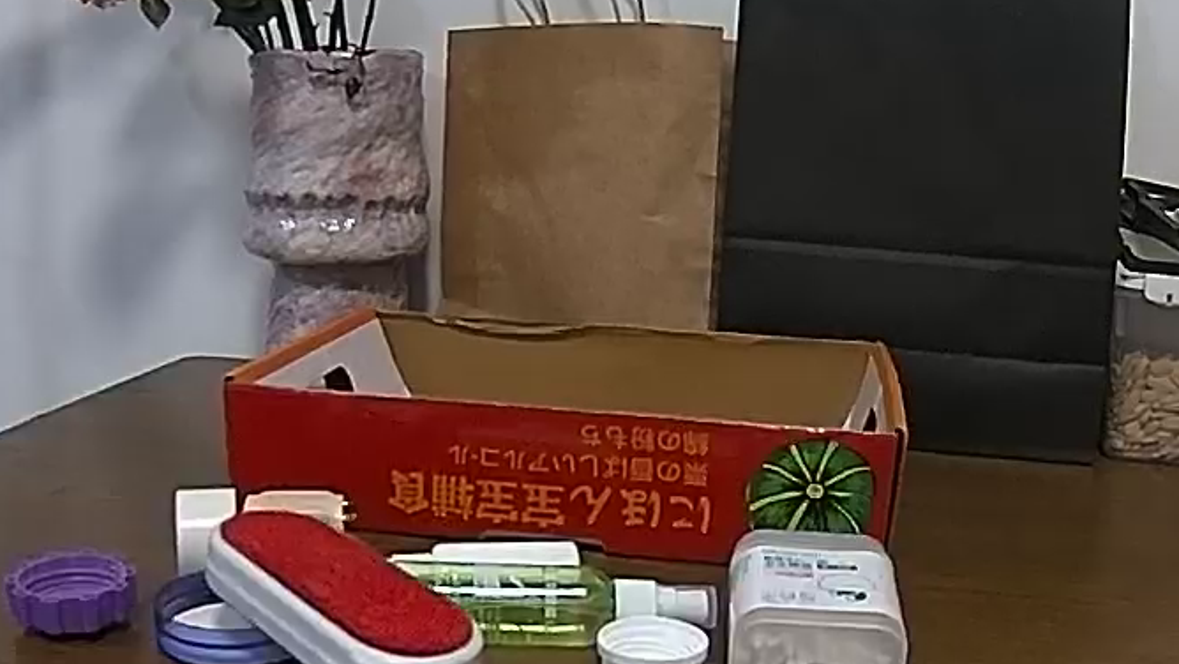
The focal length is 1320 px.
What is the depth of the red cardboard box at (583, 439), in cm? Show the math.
Physical size ≈ 32.8 cm
Edge pixels: (224, 418), (901, 459)
Size in the image = √((901 - 224)² + (459 - 418)²) = 678 px
Depth = focal length × physical size / size in the image = 1320 × 32.8 / 678 = 63.9 cm
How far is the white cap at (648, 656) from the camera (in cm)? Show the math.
Physical size ≈ 4.1 cm
Edge pixels: (597, 656), (706, 656)
Size in the image = 706 - 597 = 109 px
Depth = focal length × physical size / size in the image = 1320 × 4.1 / 109 = 49.7 cm
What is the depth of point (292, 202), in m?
0.883
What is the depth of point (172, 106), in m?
1.030
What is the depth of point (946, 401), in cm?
83.0
